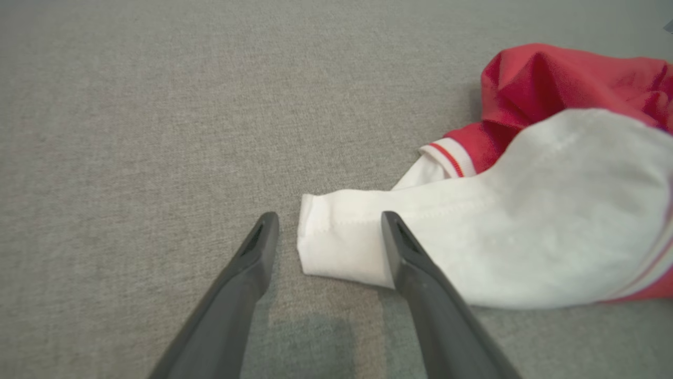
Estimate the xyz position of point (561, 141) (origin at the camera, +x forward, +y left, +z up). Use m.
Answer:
(0.098, -0.088, 0.023)

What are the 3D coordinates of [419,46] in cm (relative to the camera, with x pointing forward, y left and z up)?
(20.7, -6.6, 12.5)

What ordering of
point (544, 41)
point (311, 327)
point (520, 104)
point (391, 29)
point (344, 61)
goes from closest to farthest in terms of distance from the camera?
point (311, 327) < point (520, 104) < point (344, 61) < point (391, 29) < point (544, 41)

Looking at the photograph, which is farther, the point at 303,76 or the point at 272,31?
the point at 272,31

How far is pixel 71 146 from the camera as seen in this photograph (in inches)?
4.85

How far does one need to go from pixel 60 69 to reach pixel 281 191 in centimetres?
16.9

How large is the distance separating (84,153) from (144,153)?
0.096ft

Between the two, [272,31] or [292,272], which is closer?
[292,272]

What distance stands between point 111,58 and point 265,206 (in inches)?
6.02

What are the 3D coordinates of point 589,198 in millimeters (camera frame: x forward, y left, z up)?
(89, -90, 1)

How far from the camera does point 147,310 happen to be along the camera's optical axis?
3.75 inches

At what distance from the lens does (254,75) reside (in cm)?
16.4

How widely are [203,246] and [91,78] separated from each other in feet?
0.45

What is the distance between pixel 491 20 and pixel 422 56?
138 millimetres

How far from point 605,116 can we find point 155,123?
201 millimetres

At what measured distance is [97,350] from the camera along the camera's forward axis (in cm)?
8.7

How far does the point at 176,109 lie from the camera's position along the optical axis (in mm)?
142

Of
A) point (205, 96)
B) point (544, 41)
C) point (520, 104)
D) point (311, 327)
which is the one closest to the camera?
point (311, 327)

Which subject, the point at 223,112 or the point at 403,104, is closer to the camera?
the point at 223,112

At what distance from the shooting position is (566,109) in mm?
102

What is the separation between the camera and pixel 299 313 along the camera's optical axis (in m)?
0.10

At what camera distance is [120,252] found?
103 millimetres

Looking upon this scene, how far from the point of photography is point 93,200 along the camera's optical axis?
0.366 feet
